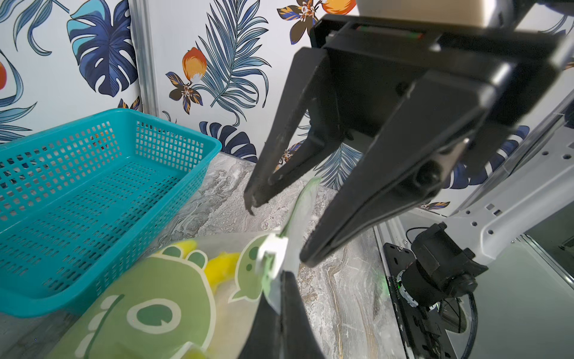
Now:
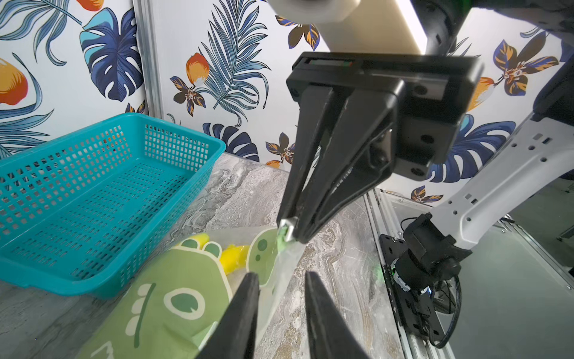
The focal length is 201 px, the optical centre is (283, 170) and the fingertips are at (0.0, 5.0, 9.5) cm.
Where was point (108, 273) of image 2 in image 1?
[81, 285]
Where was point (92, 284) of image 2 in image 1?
[61, 300]
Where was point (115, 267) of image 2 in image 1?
[90, 277]
